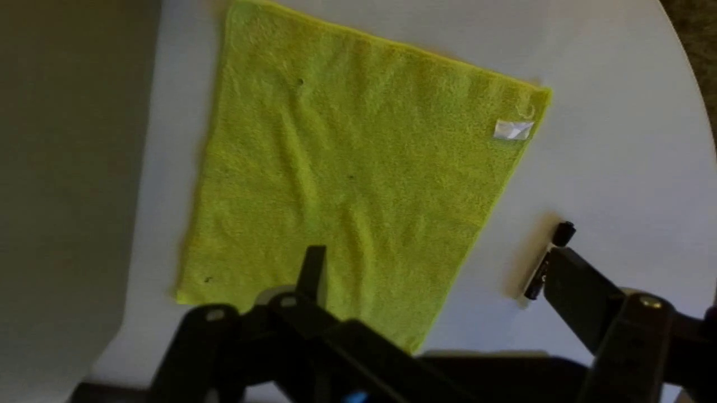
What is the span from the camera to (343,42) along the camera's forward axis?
0.38 m

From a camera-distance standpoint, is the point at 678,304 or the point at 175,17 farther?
the point at 678,304

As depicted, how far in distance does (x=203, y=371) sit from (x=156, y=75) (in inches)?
15.26

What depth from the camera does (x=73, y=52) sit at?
28.7 cm

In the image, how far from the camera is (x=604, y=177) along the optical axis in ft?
1.43

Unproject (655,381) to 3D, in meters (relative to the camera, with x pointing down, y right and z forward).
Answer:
(0.035, 0.058, 0.081)

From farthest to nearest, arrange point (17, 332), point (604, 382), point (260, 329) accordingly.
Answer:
point (17, 332), point (260, 329), point (604, 382)

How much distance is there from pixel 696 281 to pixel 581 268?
0.49 m

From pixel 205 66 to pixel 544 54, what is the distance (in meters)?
0.32

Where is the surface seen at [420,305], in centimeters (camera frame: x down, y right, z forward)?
(12.7, 7.5, 51.2)

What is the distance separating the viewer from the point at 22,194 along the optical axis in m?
0.28

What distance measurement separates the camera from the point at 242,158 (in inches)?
17.05

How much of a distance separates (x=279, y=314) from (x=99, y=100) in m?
0.31

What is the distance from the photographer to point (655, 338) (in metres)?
0.09

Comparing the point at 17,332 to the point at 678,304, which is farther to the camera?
the point at 678,304

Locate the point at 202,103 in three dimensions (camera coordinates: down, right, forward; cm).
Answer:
(-10.0, -15.7, 41.0)

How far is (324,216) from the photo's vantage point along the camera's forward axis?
462 millimetres

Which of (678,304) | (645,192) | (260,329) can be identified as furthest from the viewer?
(678,304)

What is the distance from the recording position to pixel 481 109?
1.331 feet

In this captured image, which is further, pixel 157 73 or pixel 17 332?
pixel 157 73

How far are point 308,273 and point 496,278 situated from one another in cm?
41.2

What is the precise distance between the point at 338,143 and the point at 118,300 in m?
0.33

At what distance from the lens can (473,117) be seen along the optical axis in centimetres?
40.9
